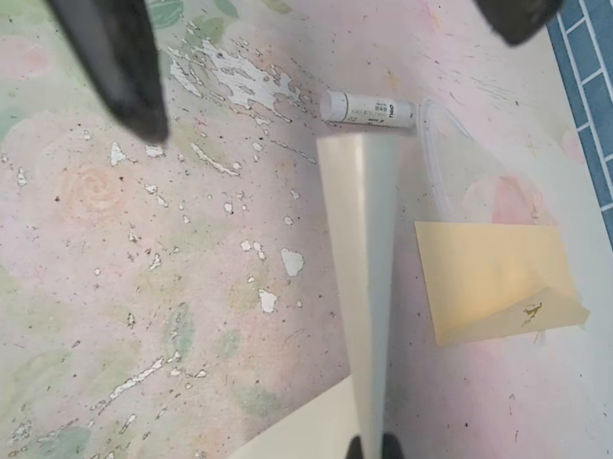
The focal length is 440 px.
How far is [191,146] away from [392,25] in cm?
28.8

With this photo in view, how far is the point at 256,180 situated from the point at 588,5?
0.613 m

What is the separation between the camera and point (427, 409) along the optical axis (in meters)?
0.367

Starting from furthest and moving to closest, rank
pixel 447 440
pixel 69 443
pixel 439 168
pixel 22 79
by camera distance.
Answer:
1. pixel 439 168
2. pixel 447 440
3. pixel 22 79
4. pixel 69 443

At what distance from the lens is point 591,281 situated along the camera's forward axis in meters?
0.507

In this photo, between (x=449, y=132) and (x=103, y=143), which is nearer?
(x=103, y=143)

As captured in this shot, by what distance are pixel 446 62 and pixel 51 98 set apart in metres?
0.409

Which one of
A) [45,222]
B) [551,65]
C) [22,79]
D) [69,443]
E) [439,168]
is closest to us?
[69,443]

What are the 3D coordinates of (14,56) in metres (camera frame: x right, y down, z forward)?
(-0.193, -0.110, 0.325)

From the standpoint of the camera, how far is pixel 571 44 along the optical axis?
64.6 cm

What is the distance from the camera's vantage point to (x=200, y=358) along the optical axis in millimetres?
312

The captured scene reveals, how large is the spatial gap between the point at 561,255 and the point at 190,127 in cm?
43.1

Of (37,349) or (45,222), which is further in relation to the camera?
(45,222)

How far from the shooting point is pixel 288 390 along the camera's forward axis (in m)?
0.327

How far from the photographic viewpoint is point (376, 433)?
69 millimetres

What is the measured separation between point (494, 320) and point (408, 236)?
119 mm

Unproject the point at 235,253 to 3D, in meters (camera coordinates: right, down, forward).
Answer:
(-0.050, 0.017, 0.342)

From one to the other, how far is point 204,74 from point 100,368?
8.62 inches

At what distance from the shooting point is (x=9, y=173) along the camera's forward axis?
0.992ft

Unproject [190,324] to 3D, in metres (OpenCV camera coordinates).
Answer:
(-0.074, 0.059, 0.316)

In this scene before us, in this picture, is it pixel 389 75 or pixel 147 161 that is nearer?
pixel 147 161

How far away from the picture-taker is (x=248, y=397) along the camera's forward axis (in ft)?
1.036

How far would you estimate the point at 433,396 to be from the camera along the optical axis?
37.2 centimetres
